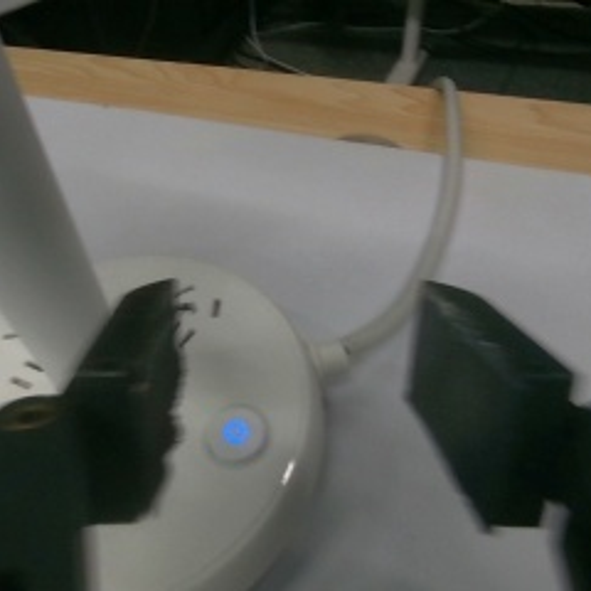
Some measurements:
> Set the gripper width for the round button @ (235, 437): how wide is it (cm)? Number only.
1.6
> Camera distance of the round button @ (235, 437) (cm)? Number only.
14.0
